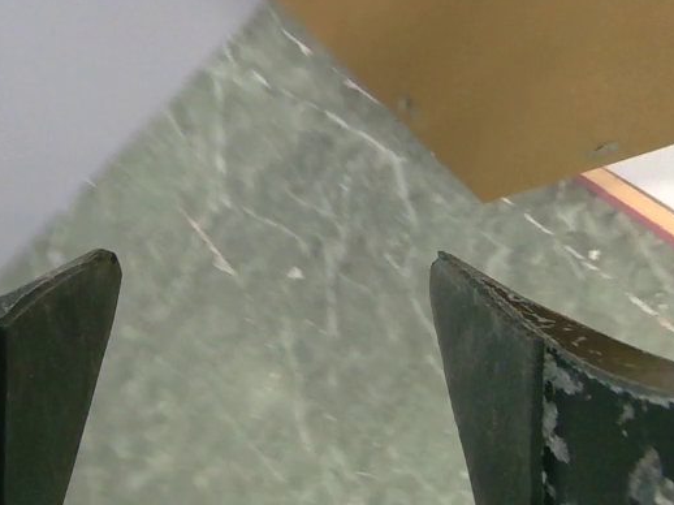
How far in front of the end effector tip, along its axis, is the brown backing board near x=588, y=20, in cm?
17.7 centimeters
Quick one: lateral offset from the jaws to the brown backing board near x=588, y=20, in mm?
Right: 159 millimeters
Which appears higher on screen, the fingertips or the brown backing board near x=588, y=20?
The brown backing board near x=588, y=20
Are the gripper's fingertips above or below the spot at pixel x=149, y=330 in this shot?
Above
